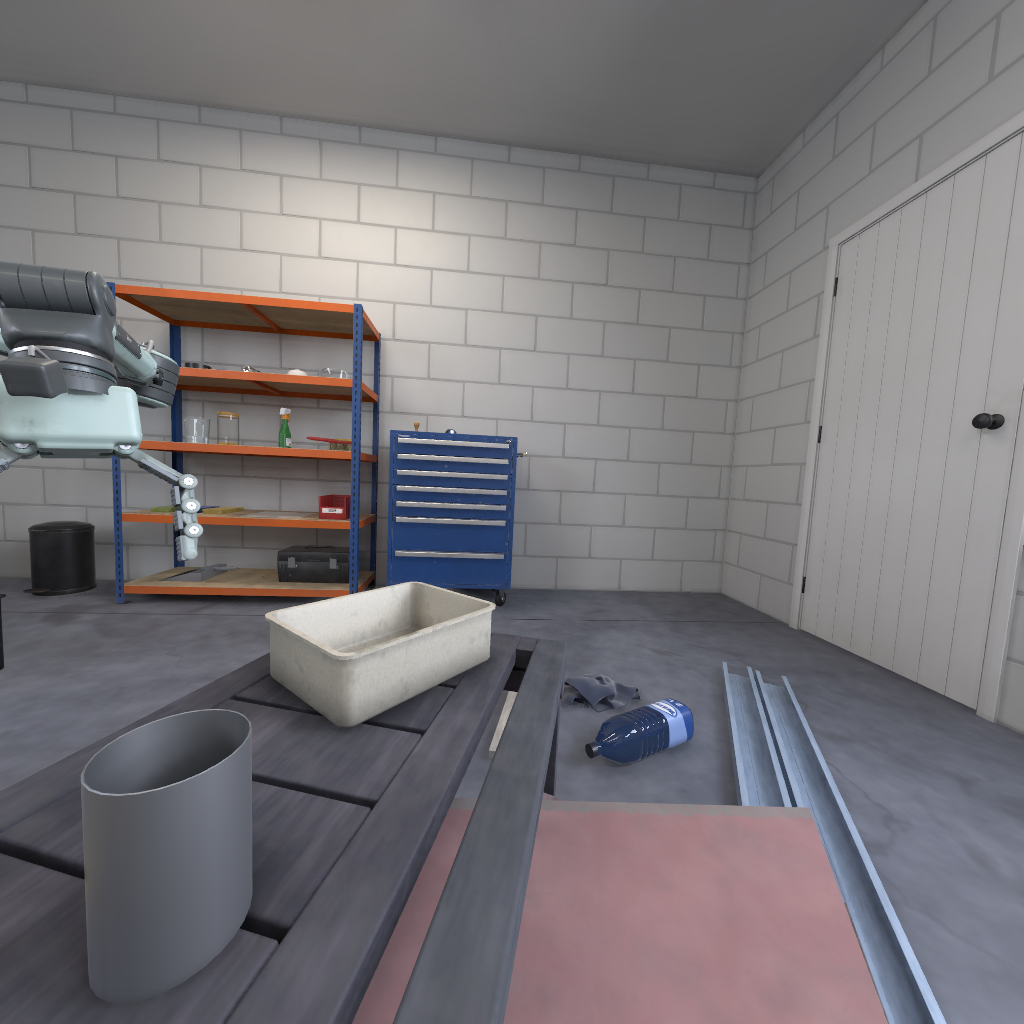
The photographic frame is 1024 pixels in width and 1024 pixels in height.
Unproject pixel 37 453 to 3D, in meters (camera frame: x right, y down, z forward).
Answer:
(-0.397, -0.049, 0.341)

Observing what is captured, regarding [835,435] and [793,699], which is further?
[835,435]

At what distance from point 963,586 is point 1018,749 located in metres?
0.53

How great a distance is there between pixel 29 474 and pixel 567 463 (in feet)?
10.71

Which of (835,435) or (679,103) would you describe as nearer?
(835,435)

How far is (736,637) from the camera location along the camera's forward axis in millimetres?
2059

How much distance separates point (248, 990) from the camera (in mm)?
229

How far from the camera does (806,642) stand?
203.6 centimetres

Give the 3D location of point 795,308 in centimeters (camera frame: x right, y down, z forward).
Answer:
(162.1, -116.4, 233.3)

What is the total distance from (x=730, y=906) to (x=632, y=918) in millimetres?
111

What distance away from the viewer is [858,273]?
195.3 cm

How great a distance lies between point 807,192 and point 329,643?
3.23 meters

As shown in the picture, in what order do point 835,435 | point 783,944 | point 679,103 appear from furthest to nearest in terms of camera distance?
point 679,103
point 835,435
point 783,944

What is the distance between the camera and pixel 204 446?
2.08 meters

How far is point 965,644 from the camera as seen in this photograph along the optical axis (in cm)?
147.6

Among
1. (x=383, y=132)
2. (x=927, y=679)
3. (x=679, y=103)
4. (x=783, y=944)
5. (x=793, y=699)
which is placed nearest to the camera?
(x=783, y=944)

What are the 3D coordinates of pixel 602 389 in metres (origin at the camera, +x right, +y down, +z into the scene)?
(0.602, -0.815, 2.713)

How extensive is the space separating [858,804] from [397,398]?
2.66 meters

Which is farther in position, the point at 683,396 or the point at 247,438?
the point at 683,396

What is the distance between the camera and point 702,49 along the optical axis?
1.92 metres

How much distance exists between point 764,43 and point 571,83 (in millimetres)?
890

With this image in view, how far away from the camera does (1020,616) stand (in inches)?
52.45

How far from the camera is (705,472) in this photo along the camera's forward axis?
2.83 meters
